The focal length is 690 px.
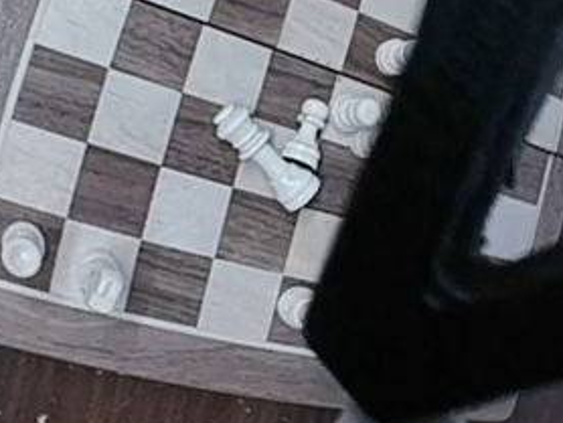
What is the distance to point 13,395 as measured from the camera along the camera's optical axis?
281mm

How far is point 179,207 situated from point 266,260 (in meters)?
0.043

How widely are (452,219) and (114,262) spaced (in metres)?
0.222

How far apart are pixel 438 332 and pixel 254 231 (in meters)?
0.223

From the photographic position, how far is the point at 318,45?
0.927 ft

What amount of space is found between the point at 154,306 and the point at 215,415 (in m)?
0.071

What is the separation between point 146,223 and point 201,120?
4.6cm

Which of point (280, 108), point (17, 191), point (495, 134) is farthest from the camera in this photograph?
point (280, 108)

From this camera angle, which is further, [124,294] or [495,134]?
[124,294]

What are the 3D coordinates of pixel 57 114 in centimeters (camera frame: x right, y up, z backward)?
(-8.6, 3.4, -25.1)

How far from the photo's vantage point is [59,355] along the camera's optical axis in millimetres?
262

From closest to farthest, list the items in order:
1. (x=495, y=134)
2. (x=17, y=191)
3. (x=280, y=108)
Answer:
(x=495, y=134), (x=17, y=191), (x=280, y=108)

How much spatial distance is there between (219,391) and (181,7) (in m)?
0.157

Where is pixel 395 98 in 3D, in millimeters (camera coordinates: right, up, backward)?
(10, 10, -59)

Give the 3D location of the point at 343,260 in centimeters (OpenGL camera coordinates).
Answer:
(0.6, -0.5, -6.5)

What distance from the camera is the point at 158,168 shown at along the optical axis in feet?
0.876

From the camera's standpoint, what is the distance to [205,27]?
0.873 feet

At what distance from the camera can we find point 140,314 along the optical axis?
271 mm

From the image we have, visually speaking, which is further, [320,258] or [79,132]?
[320,258]

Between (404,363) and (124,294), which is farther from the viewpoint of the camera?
(124,294)

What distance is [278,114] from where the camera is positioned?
0.280 metres

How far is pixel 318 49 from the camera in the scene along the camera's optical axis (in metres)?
0.283

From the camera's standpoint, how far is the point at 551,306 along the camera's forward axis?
0.178 feet
